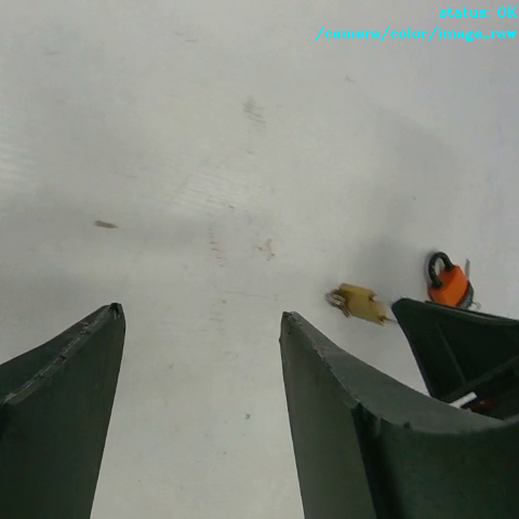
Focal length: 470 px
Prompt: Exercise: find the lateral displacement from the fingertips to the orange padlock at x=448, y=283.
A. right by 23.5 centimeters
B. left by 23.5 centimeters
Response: A.

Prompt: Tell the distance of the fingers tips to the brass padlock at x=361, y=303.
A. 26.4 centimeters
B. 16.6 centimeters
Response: A.

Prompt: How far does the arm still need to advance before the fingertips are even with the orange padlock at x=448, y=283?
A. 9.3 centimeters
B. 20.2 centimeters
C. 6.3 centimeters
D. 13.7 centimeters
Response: B.

